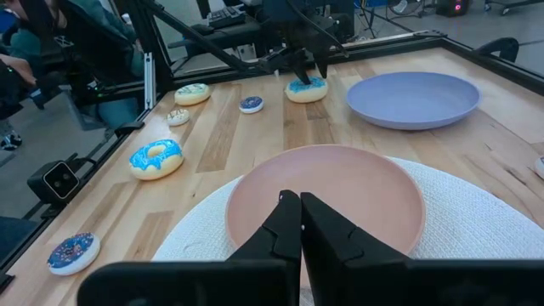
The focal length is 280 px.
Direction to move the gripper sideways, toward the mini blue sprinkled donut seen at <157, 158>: left.
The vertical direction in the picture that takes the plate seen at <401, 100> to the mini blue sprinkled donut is down.
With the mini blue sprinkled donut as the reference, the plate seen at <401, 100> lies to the right in the picture.
